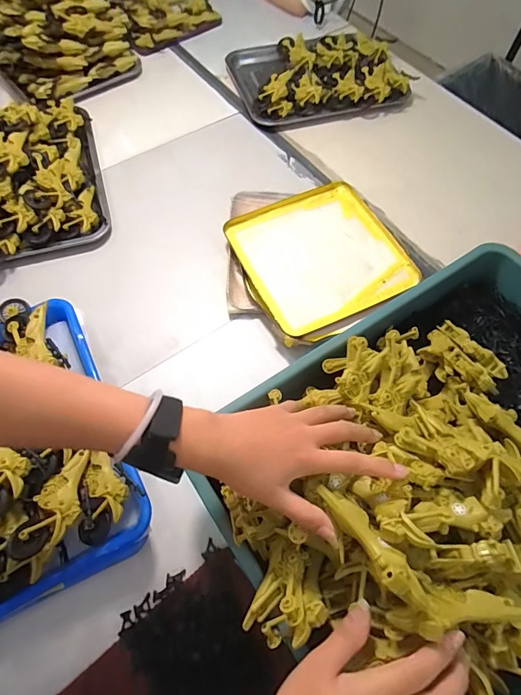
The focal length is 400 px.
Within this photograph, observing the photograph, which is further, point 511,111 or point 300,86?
point 511,111

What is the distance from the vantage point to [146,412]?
30.4cm

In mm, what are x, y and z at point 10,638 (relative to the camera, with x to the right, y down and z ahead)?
(-267, 310, 421)

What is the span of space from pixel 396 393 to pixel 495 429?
11.1cm

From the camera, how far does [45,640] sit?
0.42 m

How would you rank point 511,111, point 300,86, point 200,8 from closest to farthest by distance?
point 300,86
point 200,8
point 511,111

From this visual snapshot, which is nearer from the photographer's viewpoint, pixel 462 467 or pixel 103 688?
pixel 462 467

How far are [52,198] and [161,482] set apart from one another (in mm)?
474

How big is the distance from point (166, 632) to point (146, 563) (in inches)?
2.80

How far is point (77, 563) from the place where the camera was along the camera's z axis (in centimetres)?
40.7

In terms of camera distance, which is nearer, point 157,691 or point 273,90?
point 157,691

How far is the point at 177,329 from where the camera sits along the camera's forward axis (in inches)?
22.93

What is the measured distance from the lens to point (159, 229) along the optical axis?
66.3cm

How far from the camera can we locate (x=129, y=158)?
74.6 centimetres

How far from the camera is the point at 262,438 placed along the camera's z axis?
1.075 feet

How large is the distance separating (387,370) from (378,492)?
0.466 feet

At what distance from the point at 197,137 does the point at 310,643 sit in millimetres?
804

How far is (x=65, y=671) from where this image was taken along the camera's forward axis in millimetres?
402

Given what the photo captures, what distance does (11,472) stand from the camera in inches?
15.60

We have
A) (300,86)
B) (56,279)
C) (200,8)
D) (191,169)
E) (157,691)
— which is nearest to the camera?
(157,691)

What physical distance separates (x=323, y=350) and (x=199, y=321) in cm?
21.0

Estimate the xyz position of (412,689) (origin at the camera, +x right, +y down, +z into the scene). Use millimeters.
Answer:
(105, 237, 274)

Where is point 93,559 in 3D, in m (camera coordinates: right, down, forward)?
(-0.173, 0.220, 0.410)
